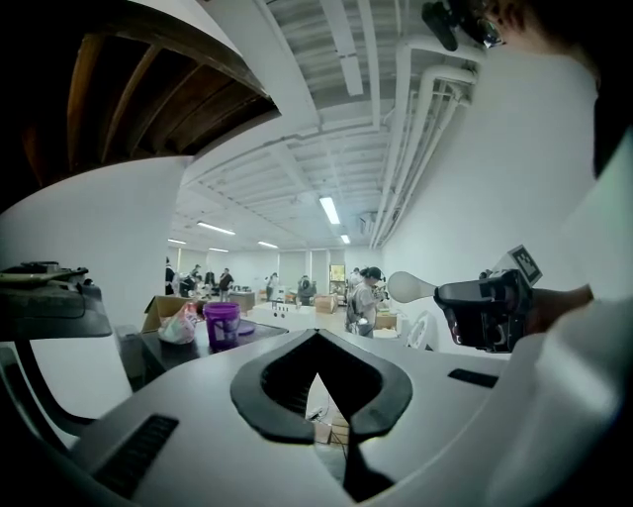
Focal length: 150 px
[request] Work out how far the tub at <223, 324> is from the camera's viewpoint. Answer in m. Return JSON.
[reply] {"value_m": 0.54}
